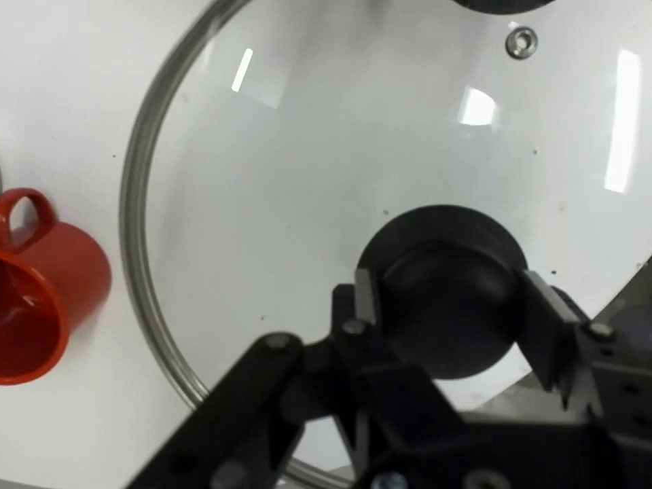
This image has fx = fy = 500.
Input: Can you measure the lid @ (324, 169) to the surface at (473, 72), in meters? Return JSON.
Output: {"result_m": 0.119}
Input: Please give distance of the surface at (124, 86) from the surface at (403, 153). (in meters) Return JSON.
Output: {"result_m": 0.194}
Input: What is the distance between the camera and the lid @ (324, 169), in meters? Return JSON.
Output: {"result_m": 0.348}
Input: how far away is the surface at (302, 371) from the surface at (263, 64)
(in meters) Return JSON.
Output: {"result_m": 0.260}
